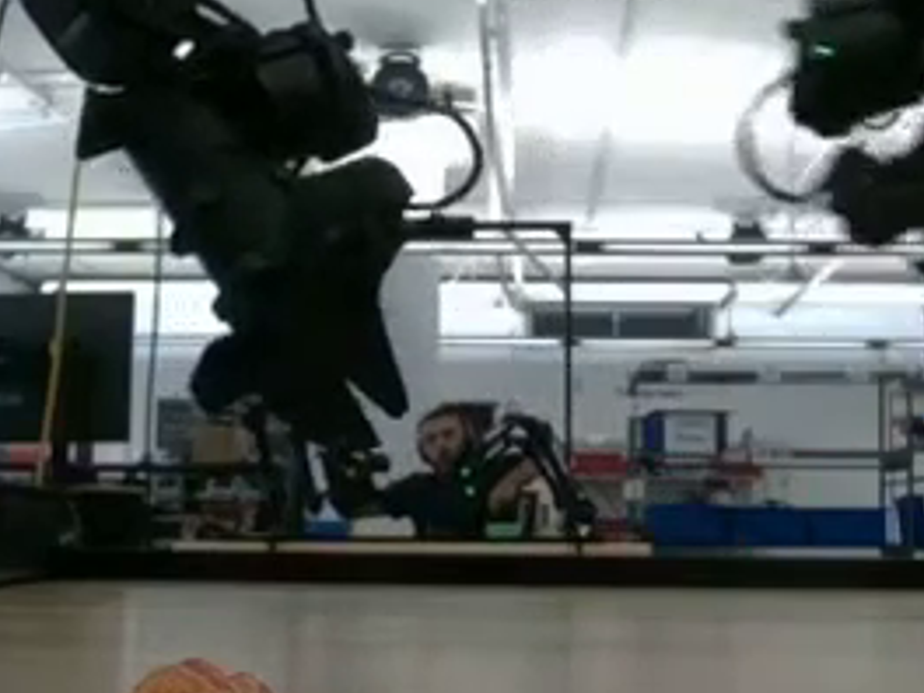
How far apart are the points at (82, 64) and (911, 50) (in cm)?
42.7
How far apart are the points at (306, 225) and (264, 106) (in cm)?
13.7
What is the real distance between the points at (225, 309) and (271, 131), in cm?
10.4
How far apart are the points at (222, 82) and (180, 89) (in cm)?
3.4
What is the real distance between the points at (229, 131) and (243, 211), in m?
0.048
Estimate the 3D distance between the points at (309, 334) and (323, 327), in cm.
0.9
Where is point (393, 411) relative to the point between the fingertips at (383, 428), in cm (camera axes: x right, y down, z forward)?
0.7, -0.9, -2.1
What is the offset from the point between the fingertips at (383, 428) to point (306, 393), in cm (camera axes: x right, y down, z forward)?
-4.1, -1.8, 1.6
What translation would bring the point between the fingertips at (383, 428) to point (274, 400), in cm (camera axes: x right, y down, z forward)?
-5.7, -1.4, 1.5
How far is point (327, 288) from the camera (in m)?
0.535
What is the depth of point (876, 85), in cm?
60.5
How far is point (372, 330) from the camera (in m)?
0.551
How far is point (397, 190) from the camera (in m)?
0.518
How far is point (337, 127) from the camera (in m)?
0.624
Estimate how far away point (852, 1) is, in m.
0.629
